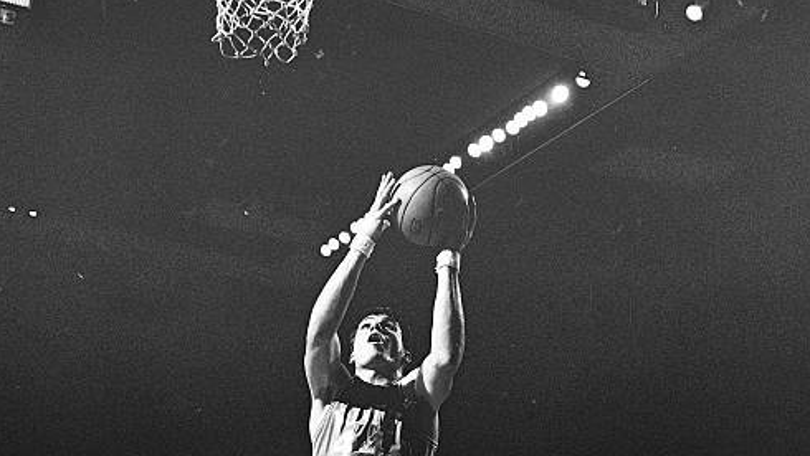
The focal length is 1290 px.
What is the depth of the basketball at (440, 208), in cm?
462.9
